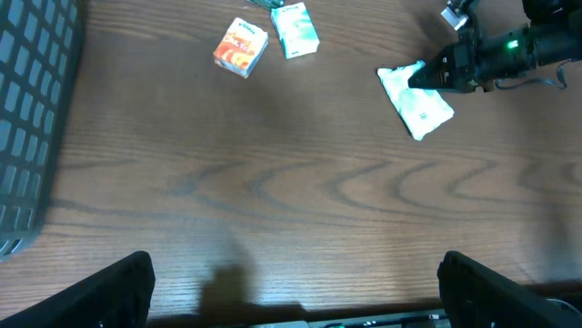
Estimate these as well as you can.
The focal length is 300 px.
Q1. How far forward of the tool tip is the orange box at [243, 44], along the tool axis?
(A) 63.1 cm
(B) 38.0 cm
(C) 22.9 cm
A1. (B)

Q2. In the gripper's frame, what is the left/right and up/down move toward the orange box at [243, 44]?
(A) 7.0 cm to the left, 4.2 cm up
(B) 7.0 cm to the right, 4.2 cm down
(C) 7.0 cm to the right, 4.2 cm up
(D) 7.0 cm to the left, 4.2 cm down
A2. (A)

